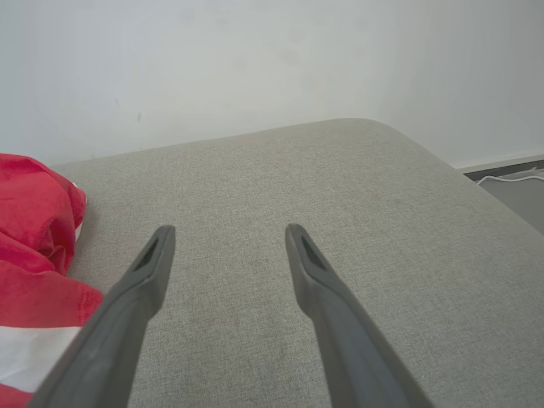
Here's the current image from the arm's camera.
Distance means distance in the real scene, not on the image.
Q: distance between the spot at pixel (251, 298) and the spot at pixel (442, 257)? Approx. 0.170 m
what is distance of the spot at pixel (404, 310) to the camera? Approx. 0.216 m
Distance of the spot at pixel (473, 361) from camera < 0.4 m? Yes
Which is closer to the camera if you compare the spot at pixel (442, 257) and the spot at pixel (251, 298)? The spot at pixel (251, 298)
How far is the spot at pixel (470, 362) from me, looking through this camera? Approx. 0.190 m
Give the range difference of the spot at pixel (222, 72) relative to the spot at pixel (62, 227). Approx. 0.306 m
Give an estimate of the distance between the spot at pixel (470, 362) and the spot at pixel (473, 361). Approx. 0.003 m
